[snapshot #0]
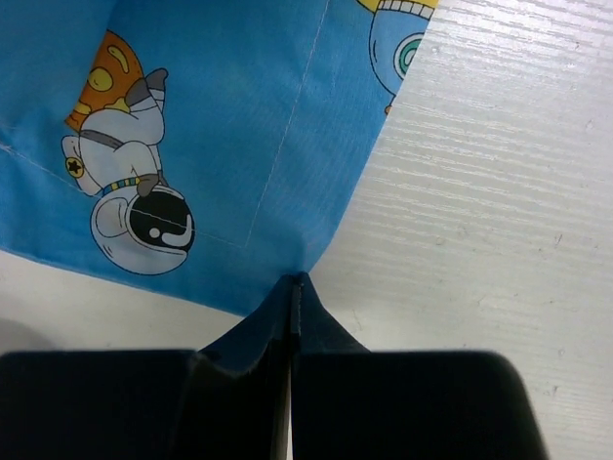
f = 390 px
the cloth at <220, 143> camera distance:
5 in
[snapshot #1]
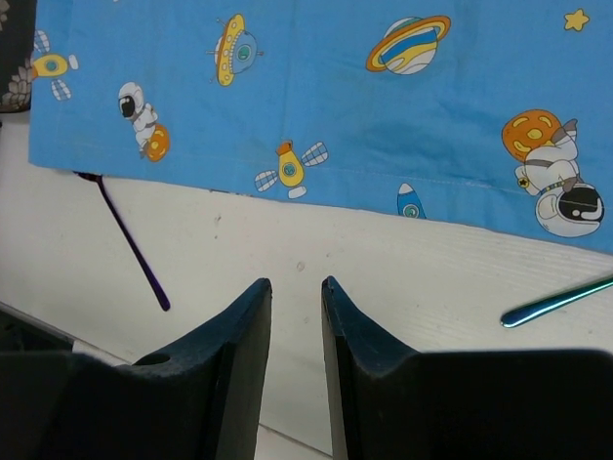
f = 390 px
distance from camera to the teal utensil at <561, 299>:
10 in
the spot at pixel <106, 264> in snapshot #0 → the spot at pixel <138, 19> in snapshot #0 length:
4 in
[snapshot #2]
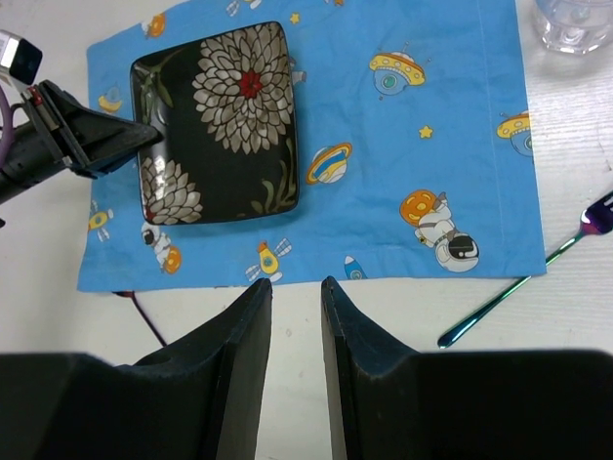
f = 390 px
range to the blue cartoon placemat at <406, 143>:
14 in
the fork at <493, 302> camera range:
13 in
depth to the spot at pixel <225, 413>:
3 in
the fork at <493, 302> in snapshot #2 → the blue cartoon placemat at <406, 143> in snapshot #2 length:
6 in
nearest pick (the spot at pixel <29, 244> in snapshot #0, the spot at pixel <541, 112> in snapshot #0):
the spot at pixel <541, 112> in snapshot #0
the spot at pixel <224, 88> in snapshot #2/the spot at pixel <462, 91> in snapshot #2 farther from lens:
the spot at pixel <224, 88> in snapshot #2
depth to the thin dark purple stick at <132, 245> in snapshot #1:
16 in
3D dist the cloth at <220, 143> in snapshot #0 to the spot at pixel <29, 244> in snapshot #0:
3 in
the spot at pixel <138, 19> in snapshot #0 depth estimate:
5 in
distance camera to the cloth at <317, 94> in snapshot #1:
12 in
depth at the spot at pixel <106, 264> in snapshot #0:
6 in
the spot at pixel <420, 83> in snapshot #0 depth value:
5 in
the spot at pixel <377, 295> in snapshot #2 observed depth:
15 in
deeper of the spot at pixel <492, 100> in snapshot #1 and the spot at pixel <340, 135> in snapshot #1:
the spot at pixel <340, 135> in snapshot #1
